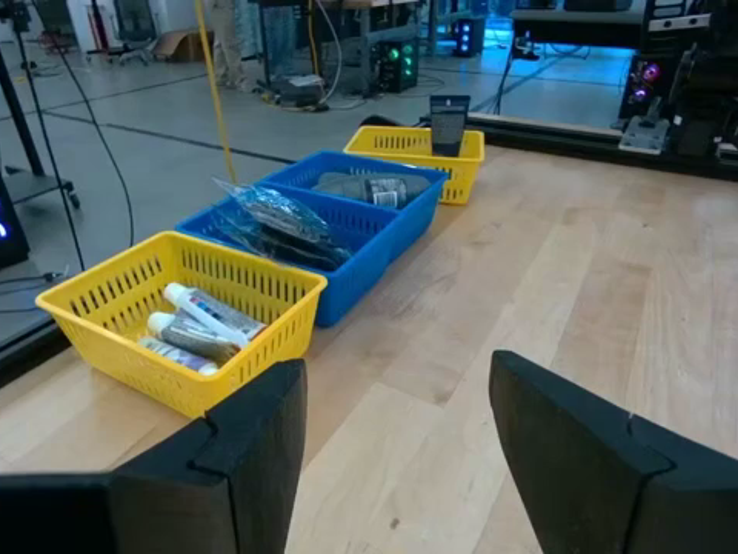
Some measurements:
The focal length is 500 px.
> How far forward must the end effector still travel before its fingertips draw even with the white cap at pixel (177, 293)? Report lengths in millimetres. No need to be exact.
approximately 255 mm
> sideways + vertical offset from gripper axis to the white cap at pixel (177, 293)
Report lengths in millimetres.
left by 142 mm and down by 81 mm
